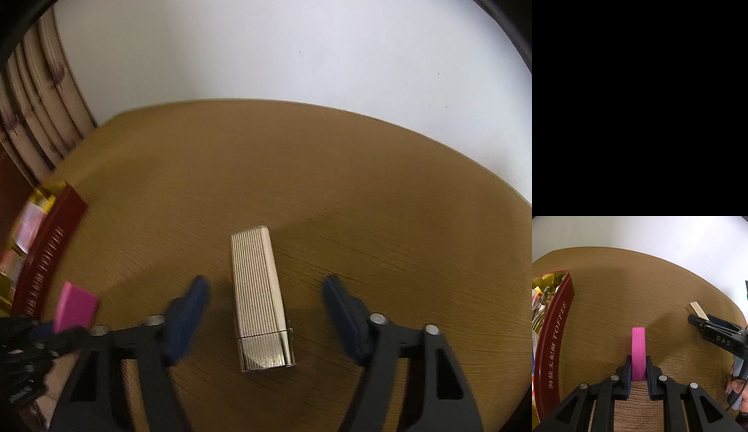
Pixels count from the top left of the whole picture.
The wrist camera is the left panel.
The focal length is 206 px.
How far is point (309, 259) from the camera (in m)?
0.133
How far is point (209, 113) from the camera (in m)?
0.289
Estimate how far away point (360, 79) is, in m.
0.216
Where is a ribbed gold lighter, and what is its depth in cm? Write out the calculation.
Location: (258, 299)
Edges: (234, 302), (281, 295)
Size in pixels = √((281 - 234)² + (302 - 295)²) = 48 px
Physical size ≈ 2.6 cm
Depth = focal length · physical size / size in pixels = 206 · 2.6 / 48 = 11.2 cm
